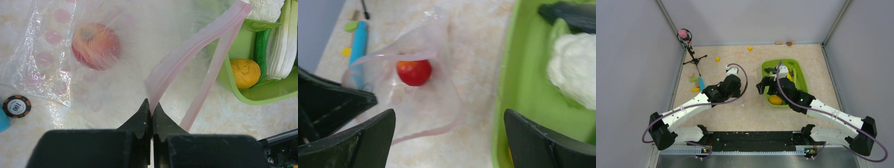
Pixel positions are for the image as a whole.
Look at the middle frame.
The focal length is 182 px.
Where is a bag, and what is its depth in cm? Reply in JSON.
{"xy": [419, 98], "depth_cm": 41.1}
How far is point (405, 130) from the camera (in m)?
0.40
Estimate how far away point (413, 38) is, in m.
0.46
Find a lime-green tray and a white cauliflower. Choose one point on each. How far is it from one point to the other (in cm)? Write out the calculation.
Lime-green tray: pixel (511, 90), depth ≈ 30.0 cm
White cauliflower: pixel (591, 69), depth ≈ 22.6 cm
Difference across the image ≈ 8.3 cm
Depth difference = 30.0 - 22.6 = 7.4 cm
Total distance = sqrt(difference across the image^2 + depth difference^2) = sqrt(8.3^2 + 7.4^2) = 11.1 cm
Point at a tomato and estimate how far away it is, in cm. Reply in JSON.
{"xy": [414, 72], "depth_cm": 36.3}
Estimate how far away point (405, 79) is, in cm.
37.2
